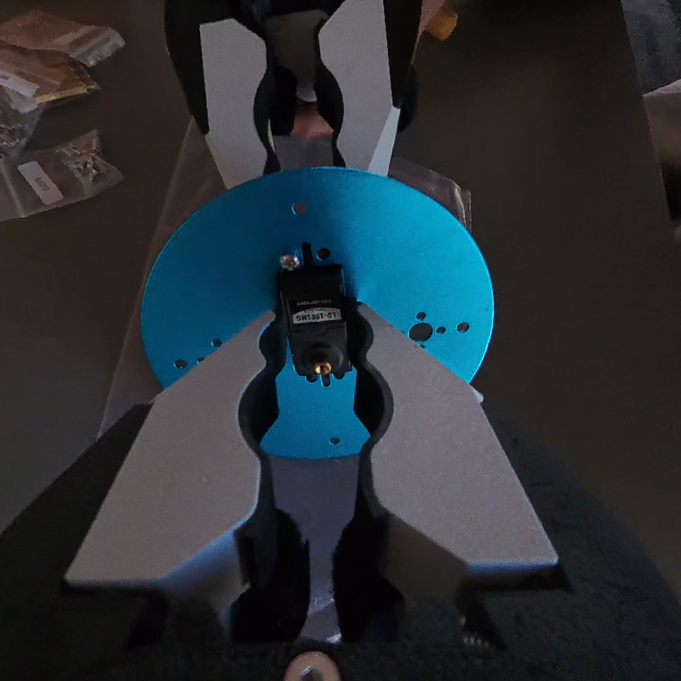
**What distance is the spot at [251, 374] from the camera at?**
About 101mm.

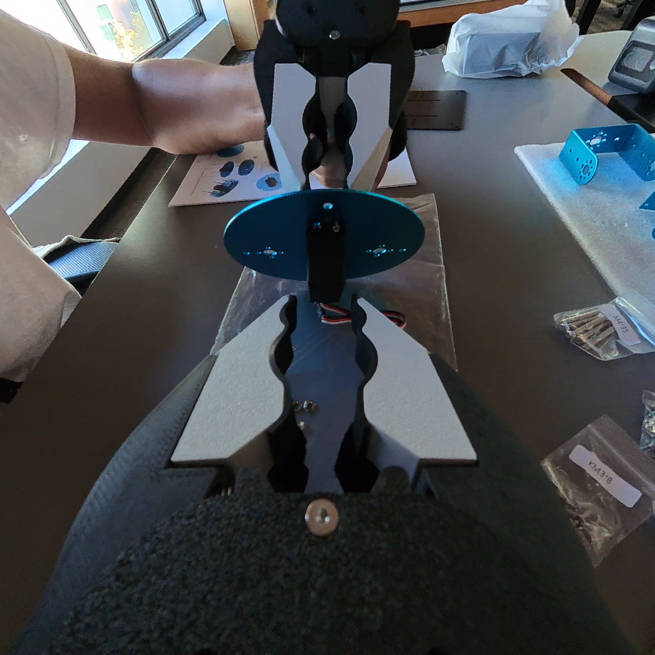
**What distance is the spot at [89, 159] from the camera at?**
About 1693mm.

